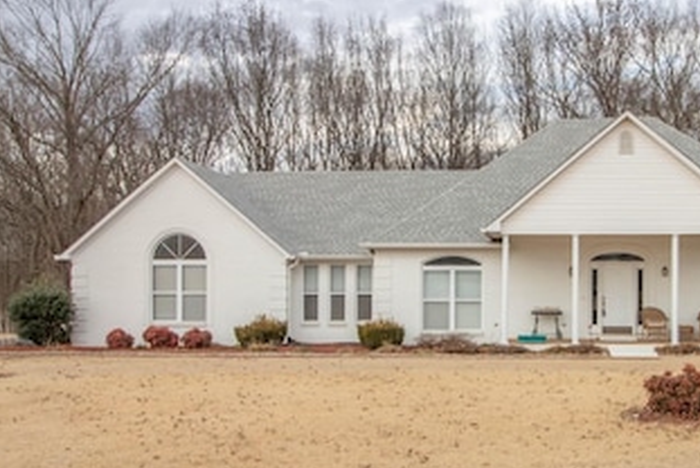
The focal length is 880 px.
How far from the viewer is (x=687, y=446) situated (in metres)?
9.12

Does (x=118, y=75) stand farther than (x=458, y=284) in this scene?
Yes

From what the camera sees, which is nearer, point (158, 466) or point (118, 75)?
point (158, 466)

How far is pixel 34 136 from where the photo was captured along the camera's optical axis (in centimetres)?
3984

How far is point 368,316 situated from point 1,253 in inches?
1142

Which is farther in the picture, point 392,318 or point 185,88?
point 185,88

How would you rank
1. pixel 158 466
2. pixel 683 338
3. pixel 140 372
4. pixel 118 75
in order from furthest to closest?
pixel 118 75 → pixel 683 338 → pixel 140 372 → pixel 158 466

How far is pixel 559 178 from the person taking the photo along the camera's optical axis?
71.9 feet

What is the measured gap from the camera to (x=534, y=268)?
23597mm

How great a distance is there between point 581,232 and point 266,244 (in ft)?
27.8

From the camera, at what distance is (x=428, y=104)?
44085 mm

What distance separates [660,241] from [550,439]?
14.9 m

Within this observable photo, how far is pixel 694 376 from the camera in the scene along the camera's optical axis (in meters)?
10.7

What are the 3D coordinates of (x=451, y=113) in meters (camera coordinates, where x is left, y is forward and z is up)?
(-5.06, 43.59, 5.92)

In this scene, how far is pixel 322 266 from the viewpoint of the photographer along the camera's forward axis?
2542cm

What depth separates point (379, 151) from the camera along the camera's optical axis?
44660 mm

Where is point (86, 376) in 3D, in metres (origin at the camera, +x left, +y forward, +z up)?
(4.90, 17.42, -2.72)

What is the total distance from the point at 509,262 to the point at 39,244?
25.8m

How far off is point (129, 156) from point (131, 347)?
21.2 meters

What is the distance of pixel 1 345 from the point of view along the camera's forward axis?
26403 mm

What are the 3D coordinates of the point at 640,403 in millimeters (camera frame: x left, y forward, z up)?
(-4151, 12100, -2431)

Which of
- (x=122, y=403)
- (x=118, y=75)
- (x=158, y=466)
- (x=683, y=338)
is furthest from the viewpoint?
(x=118, y=75)

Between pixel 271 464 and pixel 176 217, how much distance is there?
16.6 m
